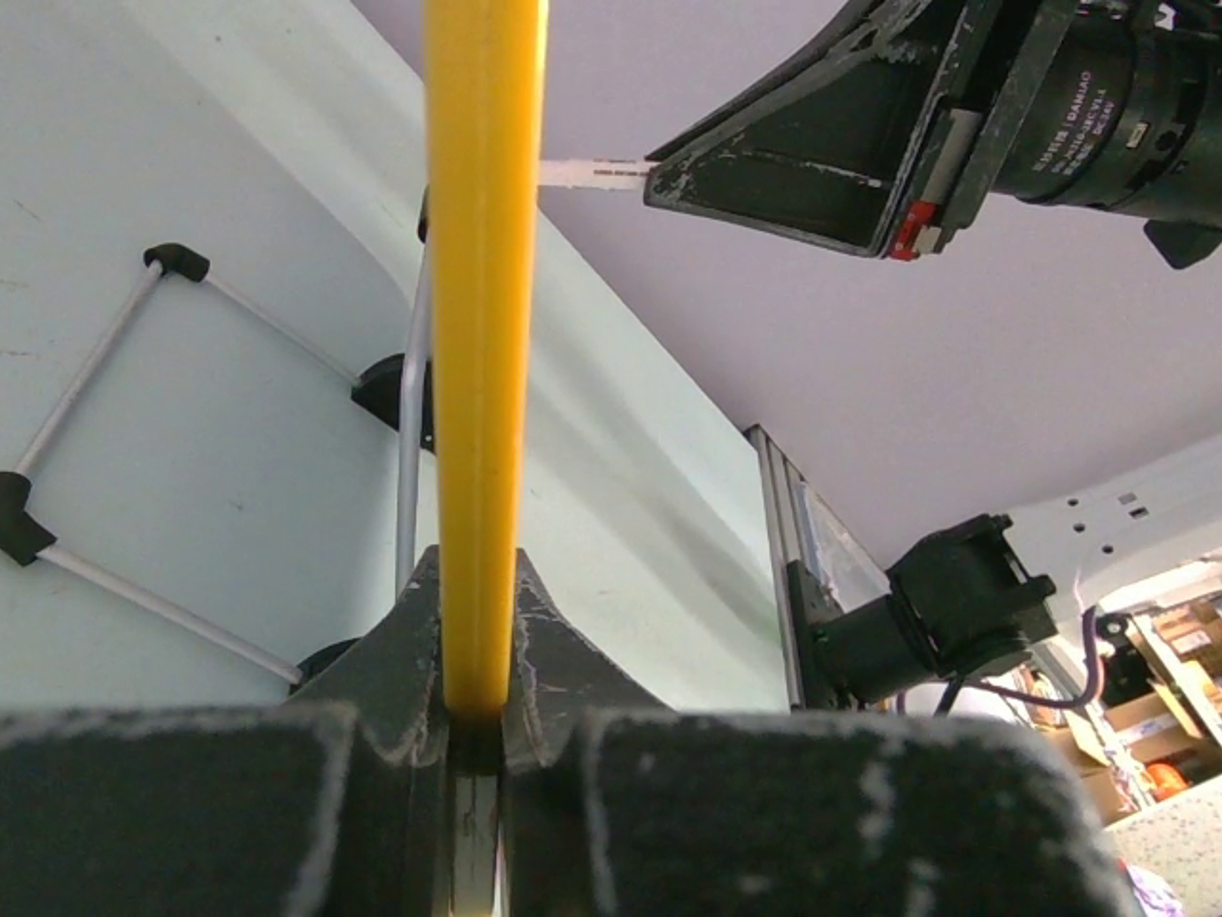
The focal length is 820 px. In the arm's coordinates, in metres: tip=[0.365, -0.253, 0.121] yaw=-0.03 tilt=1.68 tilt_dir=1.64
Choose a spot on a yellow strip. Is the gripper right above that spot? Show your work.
Yellow strip: pixel (499, 52)
Where the gripper would land: (161, 800)
Error right in the image ≈ -0.065 m, after correcting for the viewing angle (in raw pixels, the point is right of the landing spot)
Error up in the image ≈ -0.045 m, after correcting for the viewing angle (in raw pixels, the point is above the landing spot)
Image right, in the arm's axes = (cos(yaw), sin(yaw)) = (cos(-0.03), sin(-0.03)) = (1.000, -0.030)
Image up, in the arm's axes = (-sin(yaw), cos(yaw)) = (0.030, 1.000)
Move = error right × image right + error up × image up = -0.065 × (1.000, -0.030) + (-0.045) × (0.030, 1.000) = (-0.066, -0.043) m
Goal = tip + move = (0.365, -0.253) + (-0.066, -0.043) = (0.299, -0.296) m
Length of the move = √((-0.066)² + (-0.043)²) = 0.079 m
Lined up (within 0.02 m)? 0.079 ≥ 0.02, so no
